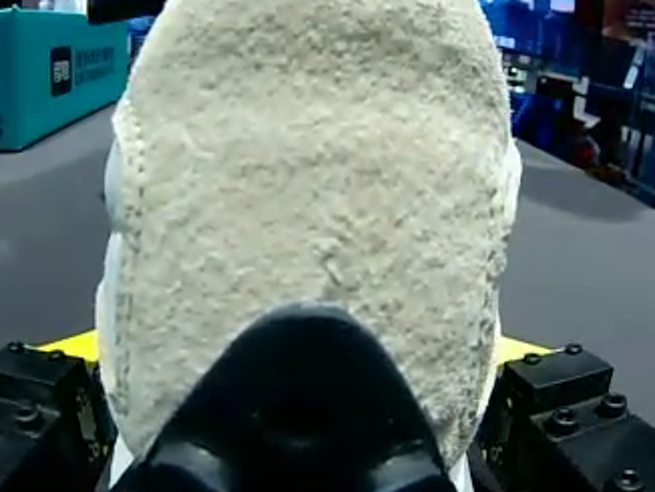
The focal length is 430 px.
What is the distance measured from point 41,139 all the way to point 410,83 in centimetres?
45.3

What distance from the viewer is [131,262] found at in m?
0.056

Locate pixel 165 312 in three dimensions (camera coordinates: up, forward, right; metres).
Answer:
(-0.010, 0.055, -0.022)

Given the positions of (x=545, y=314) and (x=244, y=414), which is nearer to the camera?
(x=244, y=414)

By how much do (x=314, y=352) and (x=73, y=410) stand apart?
51 mm

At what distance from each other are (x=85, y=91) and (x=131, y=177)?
0.529 meters

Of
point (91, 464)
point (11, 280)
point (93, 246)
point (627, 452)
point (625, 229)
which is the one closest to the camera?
point (627, 452)

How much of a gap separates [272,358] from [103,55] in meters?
0.615

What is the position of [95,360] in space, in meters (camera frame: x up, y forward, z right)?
(-0.026, 0.080, -0.049)

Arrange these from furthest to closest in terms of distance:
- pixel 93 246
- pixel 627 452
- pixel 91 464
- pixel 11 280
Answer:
pixel 93 246
pixel 11 280
pixel 91 464
pixel 627 452

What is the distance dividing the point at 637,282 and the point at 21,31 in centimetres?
52.3

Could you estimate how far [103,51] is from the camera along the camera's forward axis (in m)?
0.495

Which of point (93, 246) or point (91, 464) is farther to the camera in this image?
point (93, 246)

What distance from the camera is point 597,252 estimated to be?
236 millimetres

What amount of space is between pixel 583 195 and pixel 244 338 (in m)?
0.383

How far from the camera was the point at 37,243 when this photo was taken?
192 millimetres

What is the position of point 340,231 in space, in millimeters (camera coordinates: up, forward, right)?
(2, 55, 2)

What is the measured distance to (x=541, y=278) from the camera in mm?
206

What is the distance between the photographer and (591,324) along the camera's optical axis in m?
0.169

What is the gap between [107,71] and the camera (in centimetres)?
52.8

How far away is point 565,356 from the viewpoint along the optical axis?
0.260 feet

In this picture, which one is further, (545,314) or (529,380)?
(545,314)

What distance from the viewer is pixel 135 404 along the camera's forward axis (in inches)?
2.29
